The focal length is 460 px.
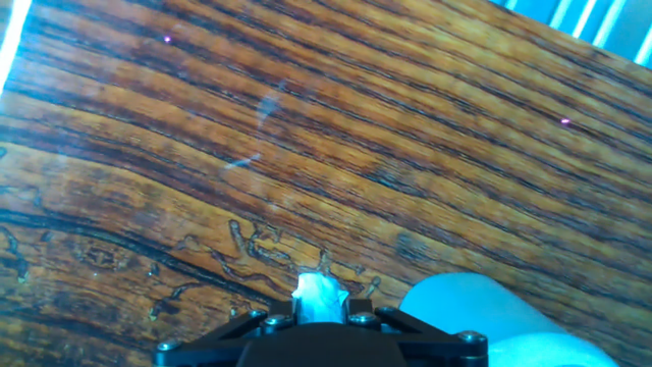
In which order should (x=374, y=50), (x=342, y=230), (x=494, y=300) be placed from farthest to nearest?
1. (x=342, y=230)
2. (x=374, y=50)
3. (x=494, y=300)

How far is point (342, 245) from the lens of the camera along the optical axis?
1.242 ft

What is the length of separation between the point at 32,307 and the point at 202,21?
262mm

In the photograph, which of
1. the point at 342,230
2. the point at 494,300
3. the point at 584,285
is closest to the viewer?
the point at 494,300

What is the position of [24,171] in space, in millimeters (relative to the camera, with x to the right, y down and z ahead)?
(-230, -6, 349)

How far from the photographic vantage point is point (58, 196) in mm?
354

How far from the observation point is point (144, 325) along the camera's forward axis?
0.378 meters

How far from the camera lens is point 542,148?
376 millimetres

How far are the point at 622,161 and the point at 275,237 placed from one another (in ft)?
0.963

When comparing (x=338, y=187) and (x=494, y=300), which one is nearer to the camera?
(x=494, y=300)

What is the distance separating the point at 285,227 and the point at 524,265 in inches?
8.08

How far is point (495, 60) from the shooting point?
1.180 ft

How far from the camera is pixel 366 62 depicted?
353 mm

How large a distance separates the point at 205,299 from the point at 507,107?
289 mm

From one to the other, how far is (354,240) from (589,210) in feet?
0.656

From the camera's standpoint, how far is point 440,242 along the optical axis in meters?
0.385

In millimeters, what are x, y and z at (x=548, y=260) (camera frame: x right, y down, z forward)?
(187, 69, 395)

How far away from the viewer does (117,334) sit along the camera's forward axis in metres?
0.377

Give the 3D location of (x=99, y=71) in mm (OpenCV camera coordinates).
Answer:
(-169, -79, 339)

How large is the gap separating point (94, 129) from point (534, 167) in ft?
1.138

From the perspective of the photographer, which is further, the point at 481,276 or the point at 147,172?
the point at 481,276

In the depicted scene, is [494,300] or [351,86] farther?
[351,86]

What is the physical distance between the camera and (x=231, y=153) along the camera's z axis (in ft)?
1.174
